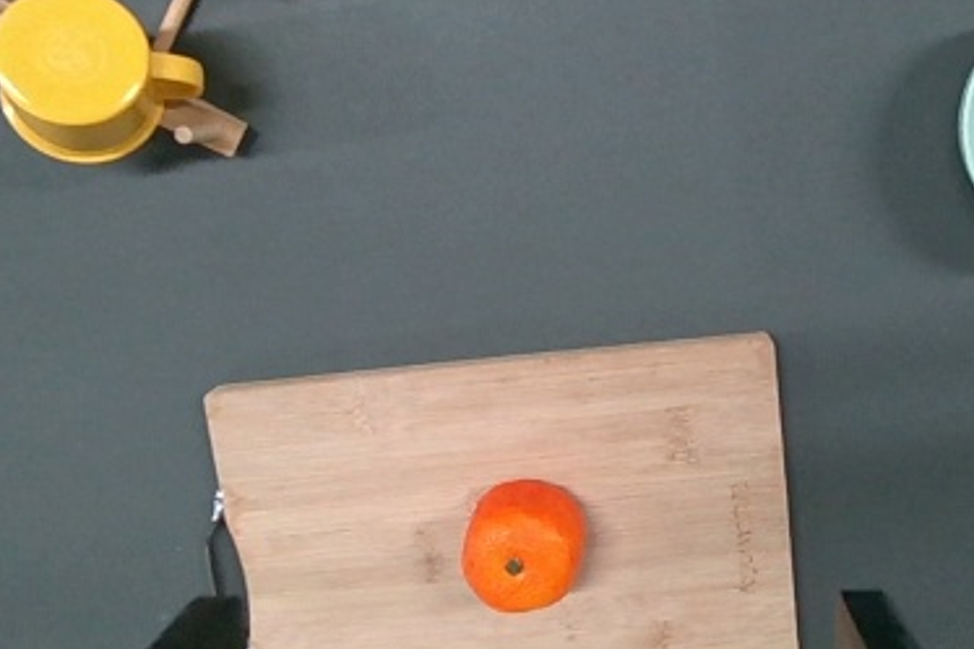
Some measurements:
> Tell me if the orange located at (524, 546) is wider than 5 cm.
Yes
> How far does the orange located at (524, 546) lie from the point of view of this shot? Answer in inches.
About 21.2 in
